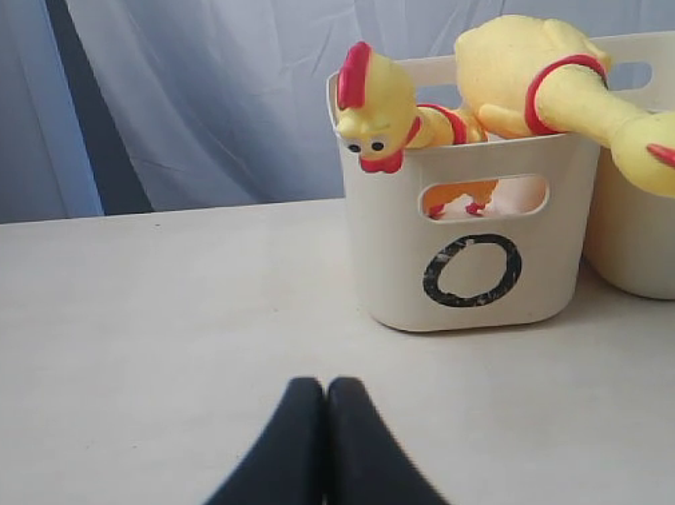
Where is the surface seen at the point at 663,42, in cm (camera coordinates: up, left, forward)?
(19.7, -30.4, 62.8)

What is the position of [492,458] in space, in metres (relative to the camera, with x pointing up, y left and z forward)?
(-0.114, -0.085, 0.368)

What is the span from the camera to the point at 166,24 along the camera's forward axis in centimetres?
82.5

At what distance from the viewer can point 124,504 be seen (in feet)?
1.168

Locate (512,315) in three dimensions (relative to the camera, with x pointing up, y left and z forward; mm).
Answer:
(-44, -122, 464)

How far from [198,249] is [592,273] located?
1.132 ft

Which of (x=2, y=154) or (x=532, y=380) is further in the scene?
(x=2, y=154)

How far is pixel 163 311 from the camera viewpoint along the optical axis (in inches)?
20.67

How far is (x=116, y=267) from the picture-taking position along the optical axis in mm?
597

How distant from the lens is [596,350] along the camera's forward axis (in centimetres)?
44.4

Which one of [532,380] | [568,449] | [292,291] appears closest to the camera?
[568,449]

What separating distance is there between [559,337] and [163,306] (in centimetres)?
30.4

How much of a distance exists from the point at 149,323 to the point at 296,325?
0.384 feet

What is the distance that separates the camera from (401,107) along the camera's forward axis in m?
0.320

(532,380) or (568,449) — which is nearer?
(568,449)

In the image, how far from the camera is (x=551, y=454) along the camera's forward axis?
0.368m

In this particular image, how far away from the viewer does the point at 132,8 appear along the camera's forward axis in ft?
2.722

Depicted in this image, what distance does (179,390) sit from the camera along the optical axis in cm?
43.7

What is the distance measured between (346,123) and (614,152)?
12.4 centimetres

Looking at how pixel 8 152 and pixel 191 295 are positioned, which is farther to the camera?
pixel 8 152

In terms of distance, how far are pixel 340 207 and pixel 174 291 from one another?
204 mm

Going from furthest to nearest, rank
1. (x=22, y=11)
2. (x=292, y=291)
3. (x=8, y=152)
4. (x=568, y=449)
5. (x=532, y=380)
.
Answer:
(x=8, y=152) > (x=22, y=11) > (x=292, y=291) > (x=532, y=380) > (x=568, y=449)

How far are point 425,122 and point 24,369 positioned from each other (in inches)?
13.02
